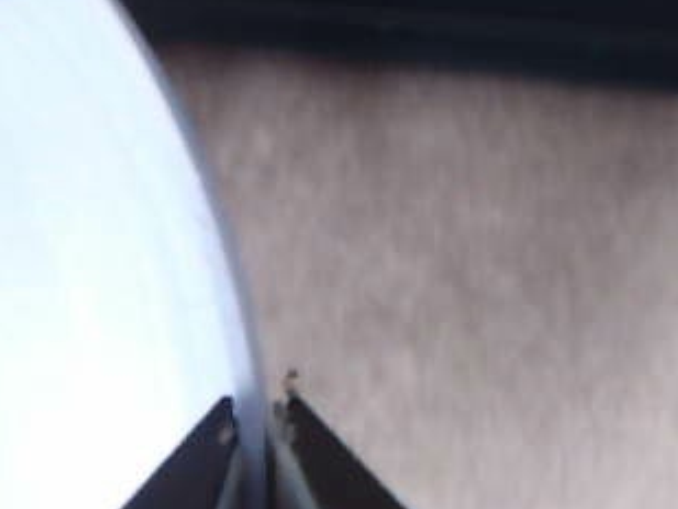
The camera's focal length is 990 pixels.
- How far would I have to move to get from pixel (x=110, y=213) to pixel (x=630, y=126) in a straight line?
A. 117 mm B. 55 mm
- A
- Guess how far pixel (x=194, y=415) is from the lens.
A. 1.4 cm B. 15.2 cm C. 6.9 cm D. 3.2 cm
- B
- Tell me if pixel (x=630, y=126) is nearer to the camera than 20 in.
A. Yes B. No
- A
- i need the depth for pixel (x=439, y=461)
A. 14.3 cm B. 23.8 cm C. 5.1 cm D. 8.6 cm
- B
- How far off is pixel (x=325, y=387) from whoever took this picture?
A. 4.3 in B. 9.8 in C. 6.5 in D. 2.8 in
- B
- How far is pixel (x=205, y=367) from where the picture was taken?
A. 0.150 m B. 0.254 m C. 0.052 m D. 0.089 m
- A
